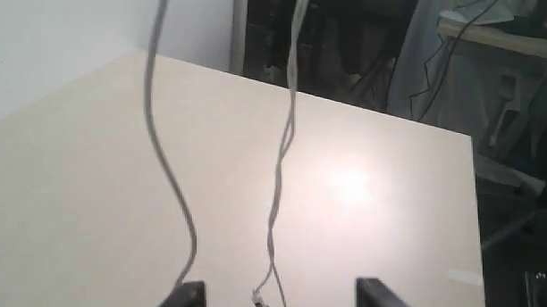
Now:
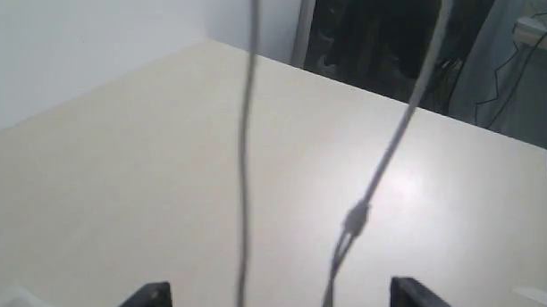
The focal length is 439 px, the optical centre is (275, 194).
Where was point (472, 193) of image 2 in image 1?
[404, 184]
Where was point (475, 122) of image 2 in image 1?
[411, 114]
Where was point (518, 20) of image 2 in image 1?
[441, 13]
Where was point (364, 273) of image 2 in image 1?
[305, 272]
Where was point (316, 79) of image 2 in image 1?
[251, 84]
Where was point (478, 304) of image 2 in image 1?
[413, 290]
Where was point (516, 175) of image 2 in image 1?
[443, 163]
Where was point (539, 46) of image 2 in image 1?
[461, 38]
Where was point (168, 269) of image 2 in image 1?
[105, 291]
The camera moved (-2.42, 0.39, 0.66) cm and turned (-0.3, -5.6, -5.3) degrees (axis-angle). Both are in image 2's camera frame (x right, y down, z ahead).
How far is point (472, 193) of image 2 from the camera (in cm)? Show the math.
In image 1: (404, 184)
Lens distortion: small
Corrected for the turn = (404, 184) rotated by (0.3, 5.6, 5.3) degrees = (453, 196)
Disparity in x = 453 - 472 = -19 px
Pixels from centre = 453 - 275 = 178 px
Depth = (focal length * move right - pixels from centre * move ahead) / disparity = (439 * (-2.42) - 178 * 0.66) / (-19) = (-1062.38 - 117.48) / (-19) = -1179.86 / (-19) = 62.1 cm
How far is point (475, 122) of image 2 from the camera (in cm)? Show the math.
In image 1: (411, 114)
Lens distortion: small
Corrected for the turn = (411, 114) rotated by (0.3, 5.6, 5.3) degrees = (467, 124)
Disparity in x = 467 - 475 = -8 px, too small to triangulate
Estimated depth ≈ 164.4 cm
